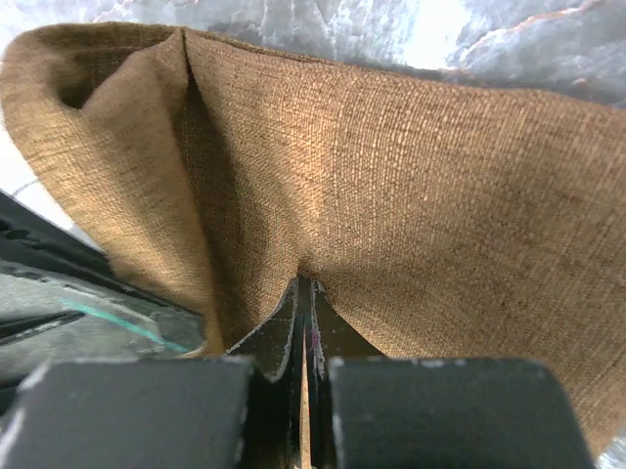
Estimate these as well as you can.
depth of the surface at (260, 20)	119 mm
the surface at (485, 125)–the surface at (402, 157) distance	20 mm
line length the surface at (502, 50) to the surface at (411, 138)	27 mm
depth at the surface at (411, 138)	94 mm
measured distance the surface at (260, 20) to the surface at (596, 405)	138 mm
